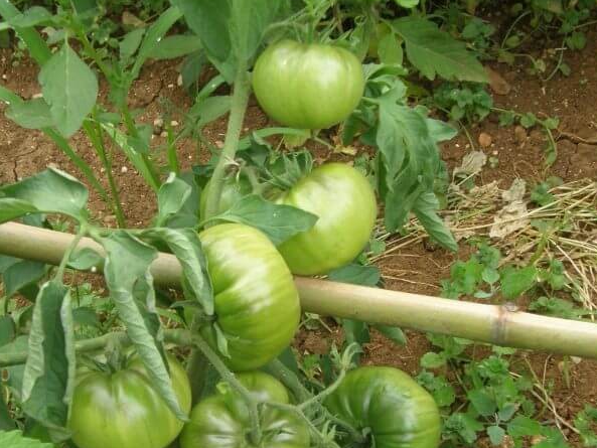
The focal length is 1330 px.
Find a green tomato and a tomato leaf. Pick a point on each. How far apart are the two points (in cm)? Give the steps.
Green tomato: at (250, 294), depth ~ 75.3 cm
Tomato leaf: at (131, 313), depth ~ 70.8 cm
Gap across the image ~ 6.4 cm
Depth gap = 75.3 - 70.8 = 4.5 cm
Total distance = sqrt(gap across the image**2 + depth gap**2) = sqrt(6.4**2 + 4.5**2) = 7.8 cm
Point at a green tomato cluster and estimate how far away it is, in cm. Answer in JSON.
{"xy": [255, 343], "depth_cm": 77.7}
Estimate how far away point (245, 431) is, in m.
0.839
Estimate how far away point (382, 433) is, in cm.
93.4
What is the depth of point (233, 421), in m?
0.842
